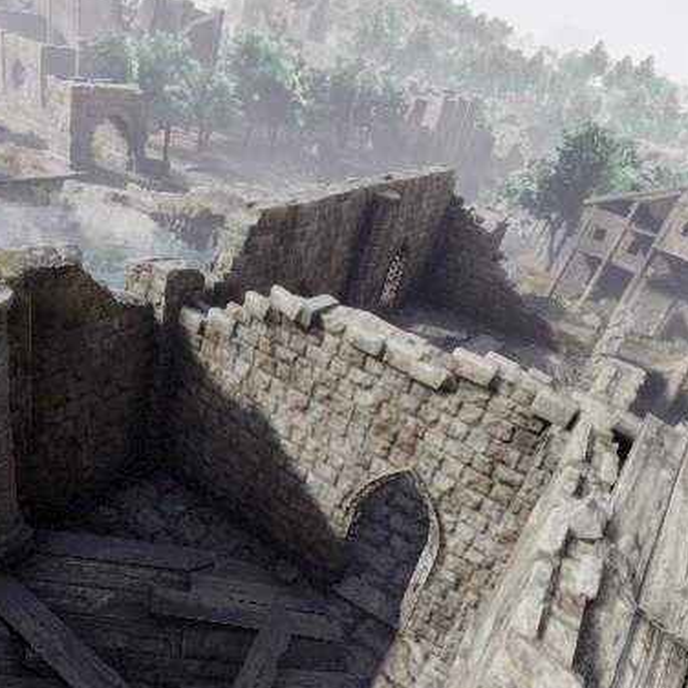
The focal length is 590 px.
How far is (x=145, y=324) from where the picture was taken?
43.4 ft

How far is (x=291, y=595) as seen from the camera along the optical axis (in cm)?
1317

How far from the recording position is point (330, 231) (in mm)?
19024

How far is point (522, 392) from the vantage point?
986 centimetres

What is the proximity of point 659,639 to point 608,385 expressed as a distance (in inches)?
211

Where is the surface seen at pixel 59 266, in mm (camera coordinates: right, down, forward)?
(-5135, -1385, 10469)

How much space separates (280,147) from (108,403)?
232 ft

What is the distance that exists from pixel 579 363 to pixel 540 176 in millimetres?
27550

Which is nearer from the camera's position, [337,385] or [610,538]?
[610,538]

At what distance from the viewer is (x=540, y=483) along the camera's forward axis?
9802 millimetres

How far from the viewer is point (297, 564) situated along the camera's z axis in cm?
1393

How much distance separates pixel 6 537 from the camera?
36.1ft

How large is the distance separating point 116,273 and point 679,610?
36.8 metres

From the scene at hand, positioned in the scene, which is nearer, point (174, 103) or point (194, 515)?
point (194, 515)

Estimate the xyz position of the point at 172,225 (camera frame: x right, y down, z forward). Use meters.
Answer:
(-13.25, -9.02, 45.18)

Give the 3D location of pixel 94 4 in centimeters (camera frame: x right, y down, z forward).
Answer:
(-3165, -4273, 7485)

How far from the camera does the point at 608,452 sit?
865 cm

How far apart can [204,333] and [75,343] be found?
274 cm

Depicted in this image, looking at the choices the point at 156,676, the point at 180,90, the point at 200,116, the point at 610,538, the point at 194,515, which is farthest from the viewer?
the point at 180,90

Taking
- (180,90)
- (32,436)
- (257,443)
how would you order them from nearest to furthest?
(32,436) < (257,443) < (180,90)

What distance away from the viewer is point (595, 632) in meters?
6.07

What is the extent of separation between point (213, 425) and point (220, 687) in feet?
18.4

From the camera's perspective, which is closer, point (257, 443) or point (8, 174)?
point (257, 443)
